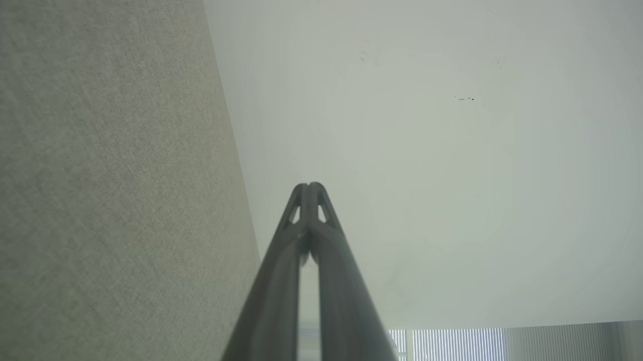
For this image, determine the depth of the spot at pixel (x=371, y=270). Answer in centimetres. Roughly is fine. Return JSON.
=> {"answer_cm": 91}
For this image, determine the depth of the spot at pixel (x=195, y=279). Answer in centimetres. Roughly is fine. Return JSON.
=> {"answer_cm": 25}
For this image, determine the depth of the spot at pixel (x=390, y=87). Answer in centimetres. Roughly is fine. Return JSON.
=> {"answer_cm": 56}
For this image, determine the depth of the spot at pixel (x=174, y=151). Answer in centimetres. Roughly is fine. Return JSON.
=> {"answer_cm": 22}
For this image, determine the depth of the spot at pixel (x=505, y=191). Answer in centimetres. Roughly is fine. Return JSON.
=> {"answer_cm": 71}
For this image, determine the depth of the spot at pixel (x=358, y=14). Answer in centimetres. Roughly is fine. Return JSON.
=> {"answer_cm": 48}
